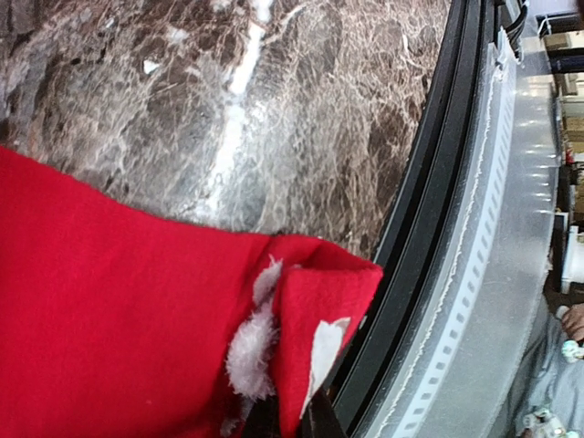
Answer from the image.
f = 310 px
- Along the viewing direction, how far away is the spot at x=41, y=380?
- roughly 4 cm
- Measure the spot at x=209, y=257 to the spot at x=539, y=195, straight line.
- roughly 44 cm
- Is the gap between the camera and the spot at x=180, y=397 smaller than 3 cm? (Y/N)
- N
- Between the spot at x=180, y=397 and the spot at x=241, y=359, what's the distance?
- roughly 2 cm
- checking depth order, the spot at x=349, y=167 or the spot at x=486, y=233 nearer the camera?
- the spot at x=349, y=167
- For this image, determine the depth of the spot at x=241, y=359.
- roughly 7 cm
